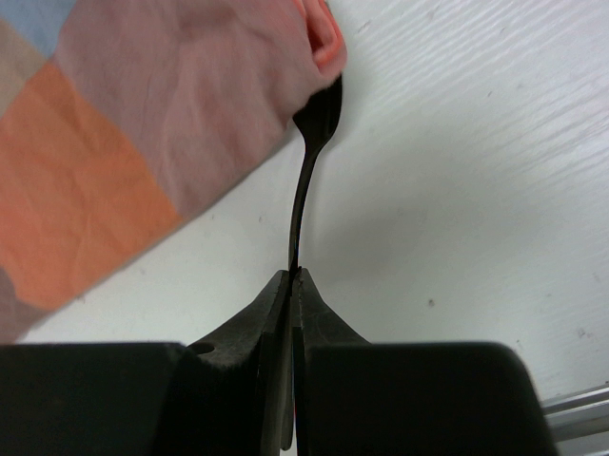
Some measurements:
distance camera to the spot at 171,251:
17.4 cm.
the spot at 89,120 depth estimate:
14.5 cm.
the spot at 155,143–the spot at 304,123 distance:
5.9 cm.
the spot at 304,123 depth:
13.3 cm.
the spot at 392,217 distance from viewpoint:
14.9 cm.
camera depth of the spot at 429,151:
13.5 cm.
